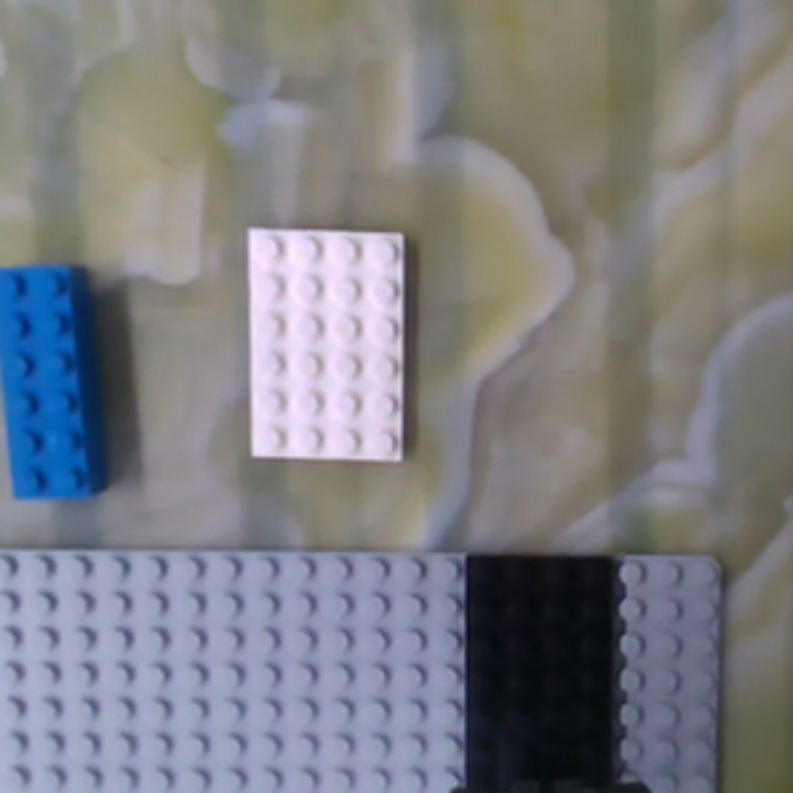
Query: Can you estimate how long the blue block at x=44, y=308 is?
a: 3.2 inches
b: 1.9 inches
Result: b
